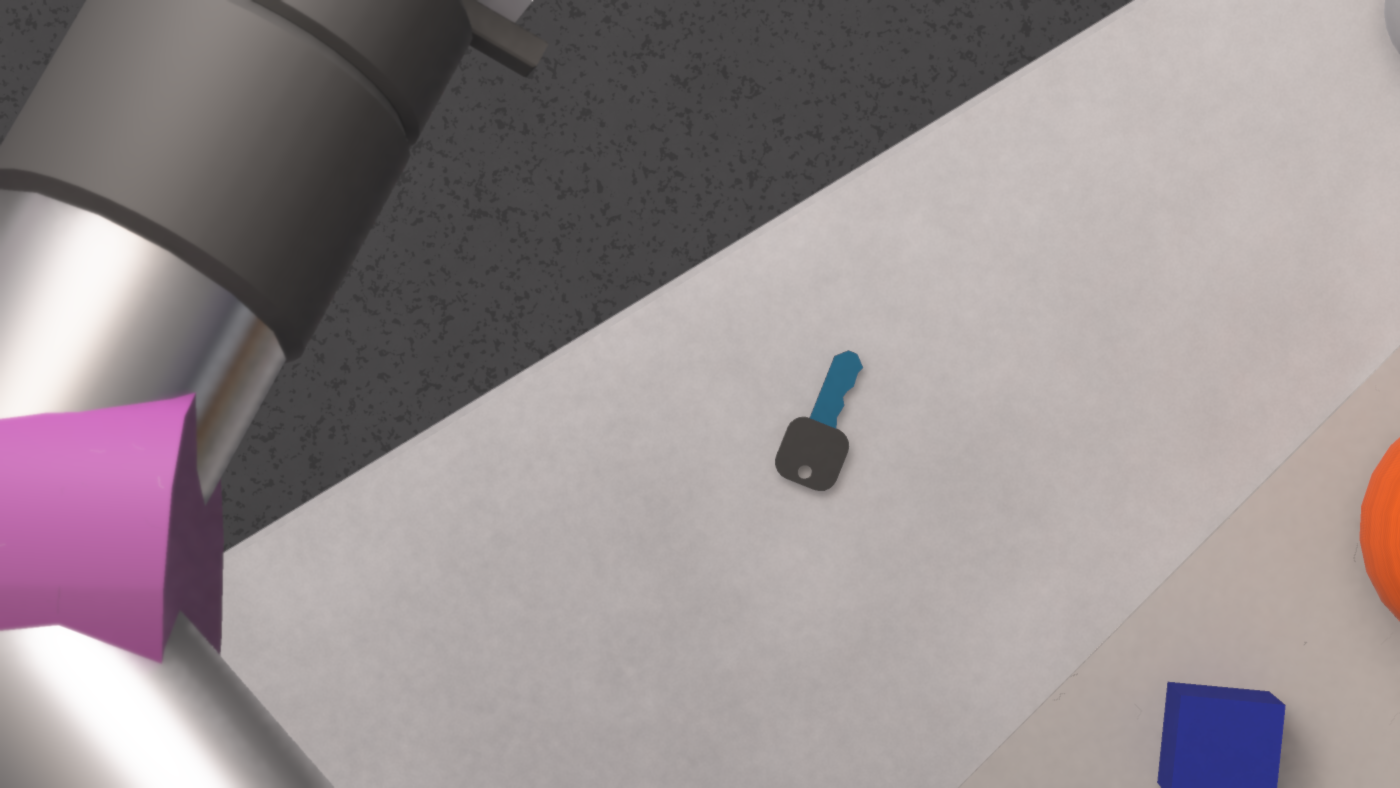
### How much is the distance from the key at (820, 430) to the point at (1389, 19)? Roughly is fine.
The real-world distance between the key at (820, 430) and the point at (1389, 19) is approximately 8 inches.

### Which is closer to where the photo was taken from, the point at (479, 140) or the key at (820, 430)?
In the depth comparison of the point at (479, 140) and the key at (820, 430), the closer one is the key at (820, 430).

### Compared to the point at (1389, 19), how much farther from the lens is the point at (579, 302)? Roughly is fine.
Measured from the camera, the point at (579, 302) sits behind the point at (1389, 19) by 28 inches.

